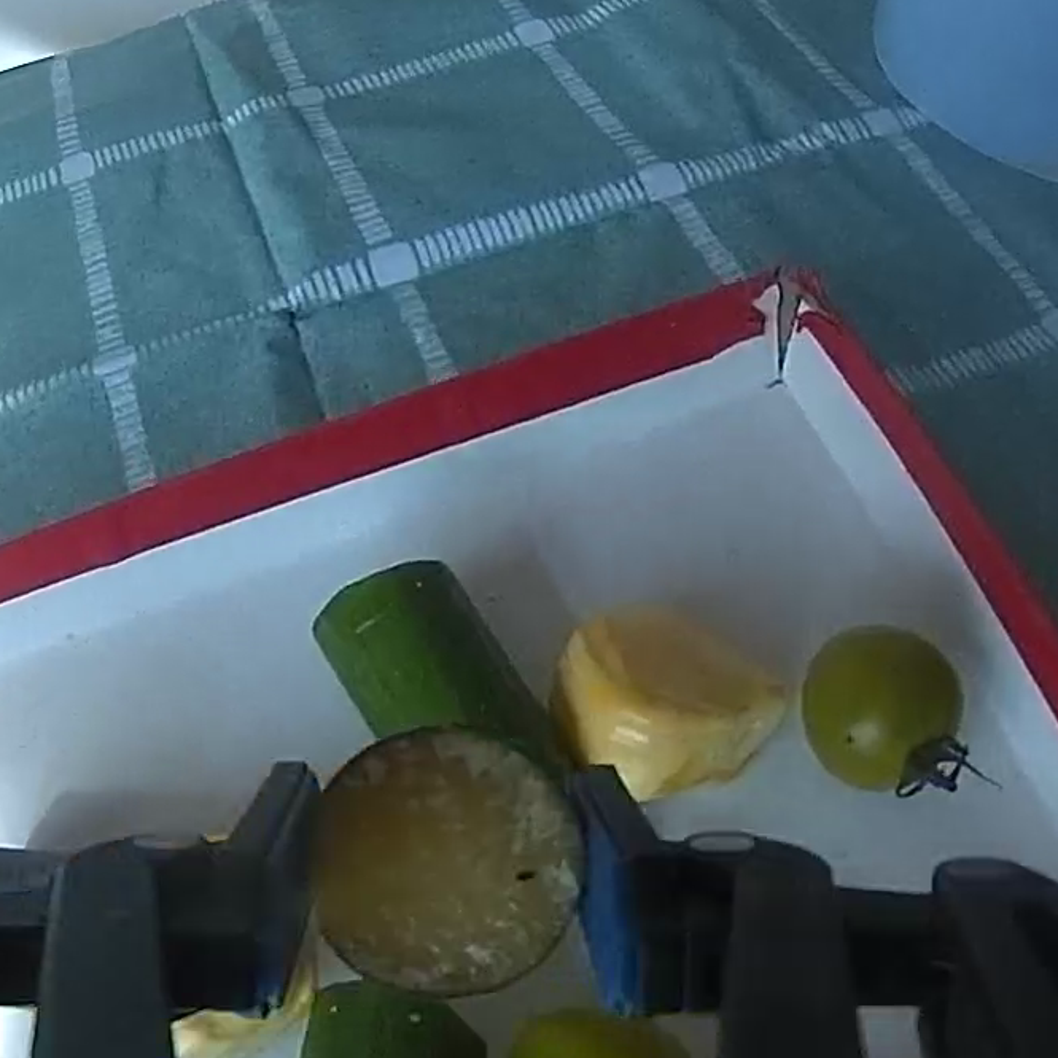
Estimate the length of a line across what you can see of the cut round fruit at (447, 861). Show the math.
Actual size ≈ 3.1 cm
Edge pixels: (447, 729), (447, 995)
Apparent size = 995 - 729 = 266 px
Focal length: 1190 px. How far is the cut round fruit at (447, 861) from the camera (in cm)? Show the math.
Depth = focal length × actual size / apparent size = 1190 × 3.1 / 266 = 13.9 cm
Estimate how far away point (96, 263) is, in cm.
37.5
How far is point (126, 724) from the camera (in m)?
0.27
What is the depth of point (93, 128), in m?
0.41
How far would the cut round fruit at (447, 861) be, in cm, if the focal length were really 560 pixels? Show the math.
Depth = focal length × actual size / apparent size = 560 × 3.1 / 266 = 6.5 cm
